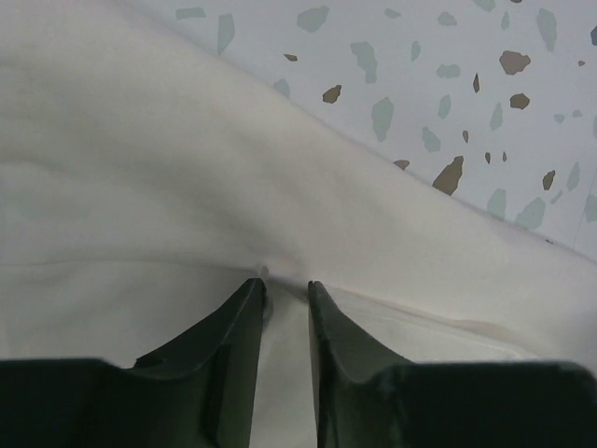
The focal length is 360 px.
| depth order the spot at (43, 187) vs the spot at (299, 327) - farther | the spot at (299, 327) |
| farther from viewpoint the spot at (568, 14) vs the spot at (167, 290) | the spot at (568, 14) |
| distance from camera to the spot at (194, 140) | 13.6cm |
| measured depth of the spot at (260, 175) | 14.8cm |
